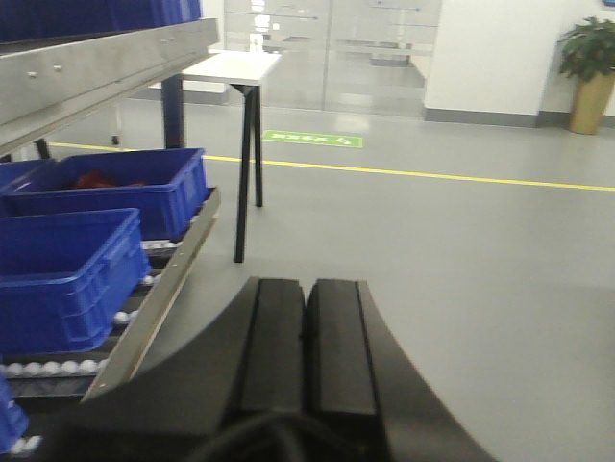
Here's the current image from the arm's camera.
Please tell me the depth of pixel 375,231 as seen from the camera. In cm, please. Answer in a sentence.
From the lens, pixel 375,231 is about 225.0 centimetres away.
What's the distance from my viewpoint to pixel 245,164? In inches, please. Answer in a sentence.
The distance from the camera to pixel 245,164 is 72.4 inches.
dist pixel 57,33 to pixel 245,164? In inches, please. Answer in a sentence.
Measured point to point, pixel 57,33 and pixel 245,164 are 34.6 inches apart.
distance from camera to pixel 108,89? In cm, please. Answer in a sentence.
The distance from the camera to pixel 108,89 is 73.2 centimetres.
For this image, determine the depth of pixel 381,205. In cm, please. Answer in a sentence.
Looking through the camera, pixel 381,205 is about 254.1 centimetres away.
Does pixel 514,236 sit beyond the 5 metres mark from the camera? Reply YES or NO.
NO
